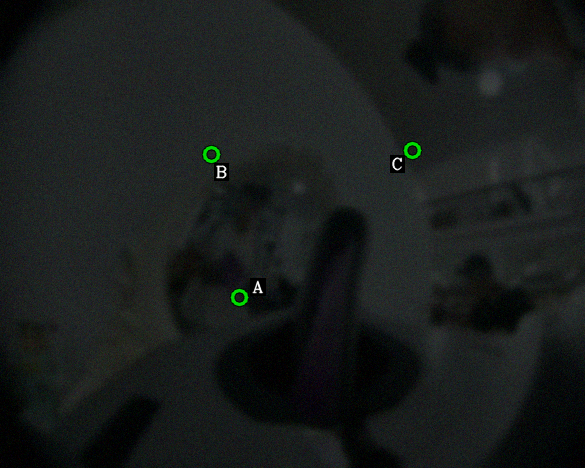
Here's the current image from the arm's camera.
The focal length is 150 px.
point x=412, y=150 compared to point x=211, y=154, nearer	point x=211, y=154
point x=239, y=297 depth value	361 mm
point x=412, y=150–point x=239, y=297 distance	5372 mm
